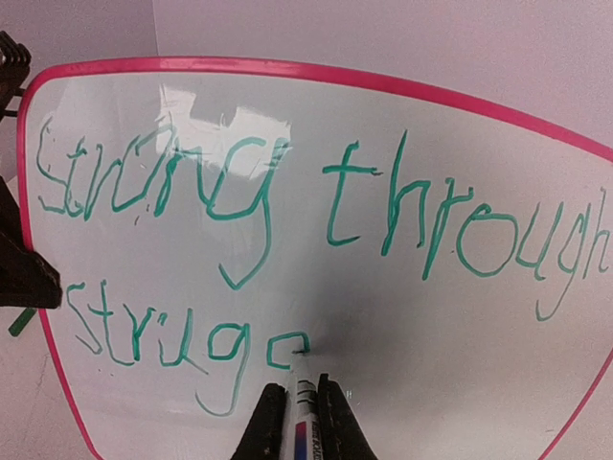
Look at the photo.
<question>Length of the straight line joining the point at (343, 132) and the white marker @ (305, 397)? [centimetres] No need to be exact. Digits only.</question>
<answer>9</answer>
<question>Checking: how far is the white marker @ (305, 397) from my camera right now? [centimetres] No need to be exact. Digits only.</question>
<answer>8</answer>
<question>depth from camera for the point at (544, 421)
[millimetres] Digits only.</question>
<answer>153</answer>
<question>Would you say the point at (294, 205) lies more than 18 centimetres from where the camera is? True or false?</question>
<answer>false</answer>
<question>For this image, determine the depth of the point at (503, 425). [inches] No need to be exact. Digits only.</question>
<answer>6</answer>
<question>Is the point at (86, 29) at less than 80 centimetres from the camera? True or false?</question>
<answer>true</answer>
